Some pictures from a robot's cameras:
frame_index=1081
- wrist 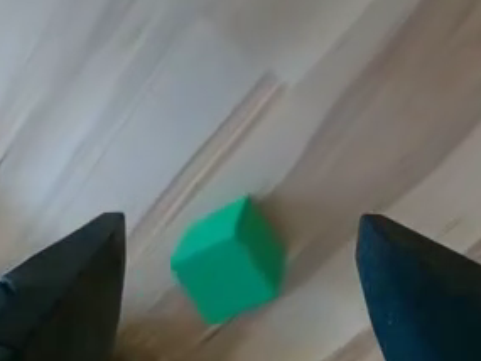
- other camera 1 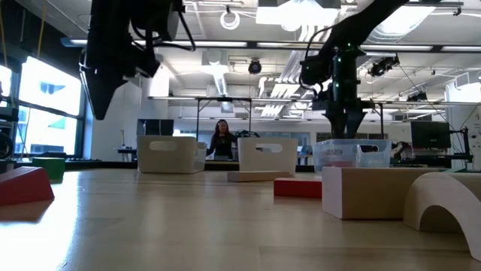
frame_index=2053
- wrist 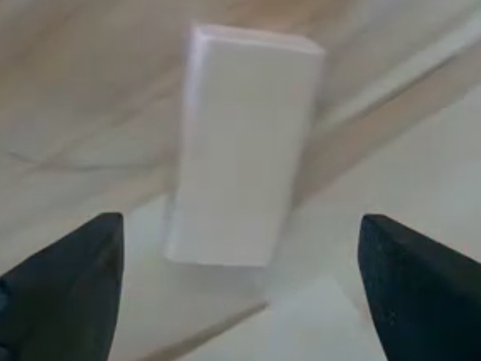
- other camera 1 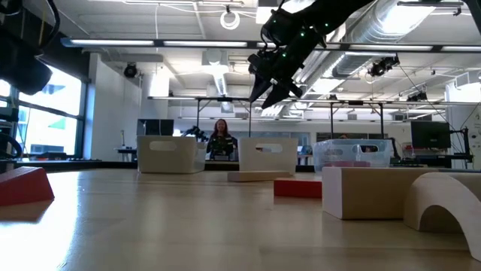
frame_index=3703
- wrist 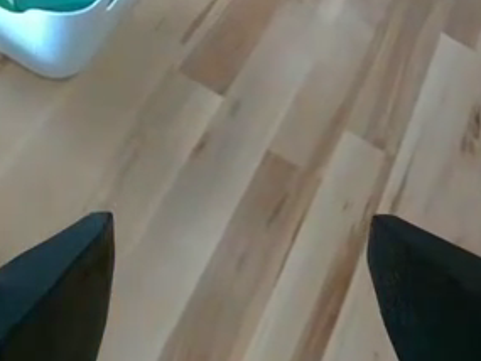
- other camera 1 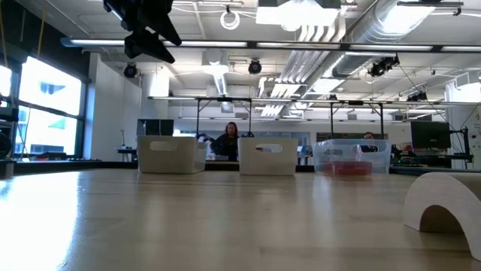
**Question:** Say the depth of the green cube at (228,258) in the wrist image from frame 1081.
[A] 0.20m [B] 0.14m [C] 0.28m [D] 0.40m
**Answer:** A

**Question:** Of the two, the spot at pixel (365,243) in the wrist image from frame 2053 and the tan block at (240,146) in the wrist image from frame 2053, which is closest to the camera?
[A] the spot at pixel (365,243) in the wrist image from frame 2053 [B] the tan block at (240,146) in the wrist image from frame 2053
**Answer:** A

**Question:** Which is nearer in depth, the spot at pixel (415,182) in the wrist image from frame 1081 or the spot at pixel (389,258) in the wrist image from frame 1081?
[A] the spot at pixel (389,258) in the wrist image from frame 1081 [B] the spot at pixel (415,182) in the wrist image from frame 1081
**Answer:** A

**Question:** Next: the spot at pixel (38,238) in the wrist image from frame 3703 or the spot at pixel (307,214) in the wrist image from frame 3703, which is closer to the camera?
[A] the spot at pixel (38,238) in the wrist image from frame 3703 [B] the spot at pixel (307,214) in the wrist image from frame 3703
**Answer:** A

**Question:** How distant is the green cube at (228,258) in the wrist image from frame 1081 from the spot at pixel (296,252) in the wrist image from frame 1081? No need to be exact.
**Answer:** 0.04m

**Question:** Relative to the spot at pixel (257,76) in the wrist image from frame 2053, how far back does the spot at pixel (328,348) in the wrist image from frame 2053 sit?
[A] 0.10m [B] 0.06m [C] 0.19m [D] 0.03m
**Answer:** B

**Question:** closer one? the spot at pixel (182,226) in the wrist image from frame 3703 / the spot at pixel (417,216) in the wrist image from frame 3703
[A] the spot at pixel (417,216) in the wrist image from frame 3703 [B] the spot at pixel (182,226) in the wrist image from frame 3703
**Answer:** B

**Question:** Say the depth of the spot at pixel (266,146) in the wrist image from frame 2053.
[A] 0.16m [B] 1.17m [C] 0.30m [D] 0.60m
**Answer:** A

